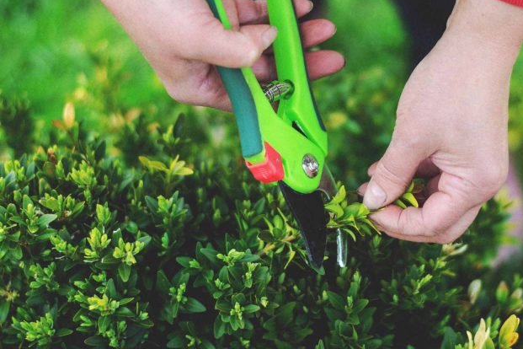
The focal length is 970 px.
Query: For my lab report, what is the width of the metal shear blade at 312,215?
A. 0.135m B. 0.071m C. 0.037m D. 0.019m
Result: D.
Query: What's the grasp width for the shear locking latch?
A. 0.036m B. 0.068m C. 0.019m
Result: C.
